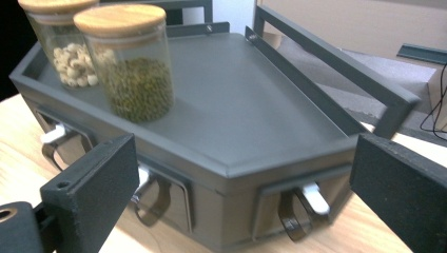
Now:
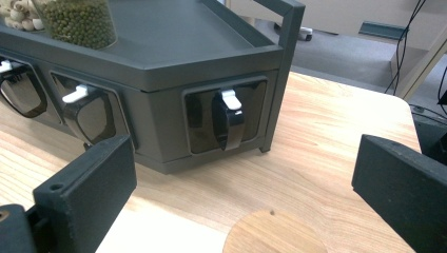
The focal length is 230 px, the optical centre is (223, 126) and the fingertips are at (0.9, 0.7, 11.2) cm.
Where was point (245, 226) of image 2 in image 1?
out of view
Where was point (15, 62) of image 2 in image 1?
[68, 128]
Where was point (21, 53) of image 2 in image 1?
[75, 119]
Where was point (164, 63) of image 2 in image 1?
[246, 165]
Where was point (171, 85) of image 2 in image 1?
[249, 186]
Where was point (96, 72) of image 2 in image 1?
[162, 158]
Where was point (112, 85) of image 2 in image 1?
[178, 176]
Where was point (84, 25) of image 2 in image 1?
[147, 97]
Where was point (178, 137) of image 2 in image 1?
[243, 227]
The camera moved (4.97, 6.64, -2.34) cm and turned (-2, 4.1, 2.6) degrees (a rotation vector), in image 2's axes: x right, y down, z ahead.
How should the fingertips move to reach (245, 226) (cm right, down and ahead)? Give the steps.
In image 1: out of view, so can't triangulate
Depth by eye ≈ 14.8 cm
Right of the camera = (x - centre x) × depth / focal length = (245 - 223) × 14.8 / 230 = 1.4 cm
Down from the camera = (y - centre y) × depth / focal length = (226 - 126) × 14.8 / 230 = 6.4 cm
From the fingertips = (right, down, depth) - fingertips = (1.4, 6.4, 14.8) - (0.9, 0.7, 11.2) = (0.5, 5.7, 3.6) cm
If I closed now, would that point be between the fingertips? no
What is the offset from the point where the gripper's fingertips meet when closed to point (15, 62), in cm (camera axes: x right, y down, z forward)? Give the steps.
In image 1: (68, 128)
Lens distortion: small
With the camera's turn undone = (68, 128) rotated by (2, -4.1, -2.6) degrees = (43, 128)
Shift in y = 128 - 62 = 66 px
Pixels from centre = 128 - 126 = 2 px
Depth = (focal length × move down - pixels from centre × move ahead) / shift = (230 × 6.64 - 2 × (-2.34)) / 66 = (1527.2 - (-4.68)) / 66 = 1531.88 / 66 = 23.2 cm
Right of the camera ≈ -21.2 cm
Down from the camera ≈ -6.5 cm
From the fingertips = (right, down, depth) - fingertips = (-21.2, -6.5, 23.2) - (0.9, 0.7, 11.2) = (-22.1, -7.2, 12.0) cm
If I closed now, would that point be between the fingertips? no
